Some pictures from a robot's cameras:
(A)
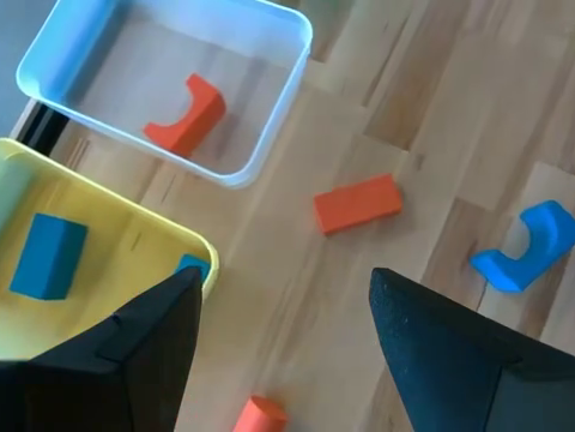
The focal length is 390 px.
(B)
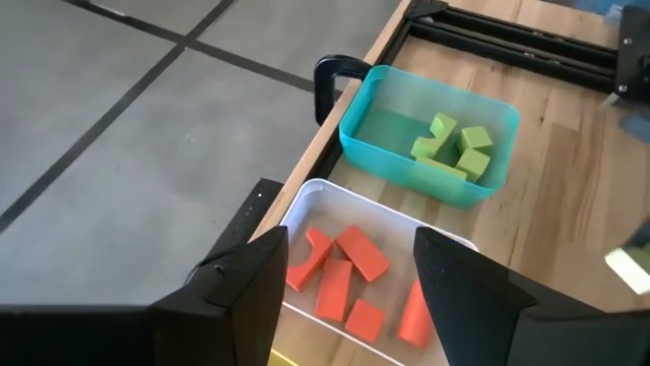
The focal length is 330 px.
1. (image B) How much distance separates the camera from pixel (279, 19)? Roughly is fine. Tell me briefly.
The depth is 194 centimetres.
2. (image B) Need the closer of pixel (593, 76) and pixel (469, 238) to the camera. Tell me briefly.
The closer one is pixel (469, 238).
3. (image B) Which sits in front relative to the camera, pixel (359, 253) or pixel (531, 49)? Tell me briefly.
Pretty sure it's pixel (359, 253).
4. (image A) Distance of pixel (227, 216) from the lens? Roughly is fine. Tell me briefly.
I'd say 30 centimetres.
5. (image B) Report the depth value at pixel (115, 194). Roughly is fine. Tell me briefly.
The camera is 138 centimetres from pixel (115, 194).
